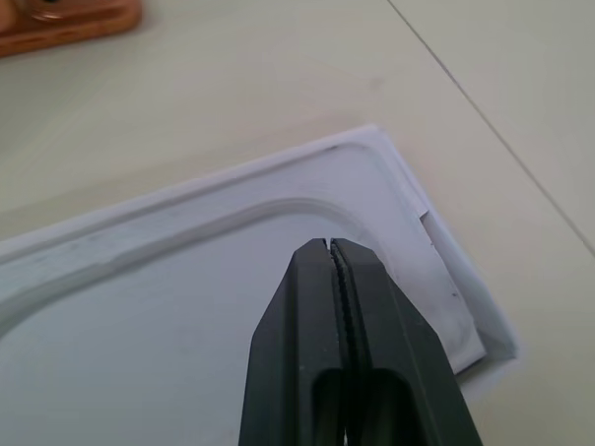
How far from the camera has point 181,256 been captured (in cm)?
11.4

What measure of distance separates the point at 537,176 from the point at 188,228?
0.16 metres

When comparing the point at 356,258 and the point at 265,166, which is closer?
the point at 356,258

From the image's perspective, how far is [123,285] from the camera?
0.353 ft

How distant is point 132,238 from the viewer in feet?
0.37

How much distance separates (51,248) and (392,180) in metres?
0.11

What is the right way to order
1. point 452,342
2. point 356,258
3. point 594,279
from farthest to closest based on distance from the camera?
point 594,279, point 452,342, point 356,258

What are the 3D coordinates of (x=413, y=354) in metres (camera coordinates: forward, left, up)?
(0.060, -0.018, -0.021)

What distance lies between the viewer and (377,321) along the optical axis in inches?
2.52

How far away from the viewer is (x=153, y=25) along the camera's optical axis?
17.7cm

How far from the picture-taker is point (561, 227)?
0.554 feet

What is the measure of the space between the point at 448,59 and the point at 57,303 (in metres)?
0.21

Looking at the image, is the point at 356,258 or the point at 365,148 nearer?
the point at 356,258

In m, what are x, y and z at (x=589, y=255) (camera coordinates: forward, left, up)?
(0.165, -0.125, -0.014)

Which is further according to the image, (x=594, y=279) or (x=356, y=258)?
(x=594, y=279)

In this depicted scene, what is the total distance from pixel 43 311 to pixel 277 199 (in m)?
0.07

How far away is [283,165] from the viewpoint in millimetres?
136

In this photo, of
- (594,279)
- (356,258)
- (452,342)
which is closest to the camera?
(356,258)

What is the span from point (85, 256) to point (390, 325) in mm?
88

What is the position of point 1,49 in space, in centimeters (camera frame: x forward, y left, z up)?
(15.3, 11.8, 6.9)

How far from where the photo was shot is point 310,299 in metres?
0.07

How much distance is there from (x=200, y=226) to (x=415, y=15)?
18.0cm

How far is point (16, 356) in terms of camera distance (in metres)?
0.10
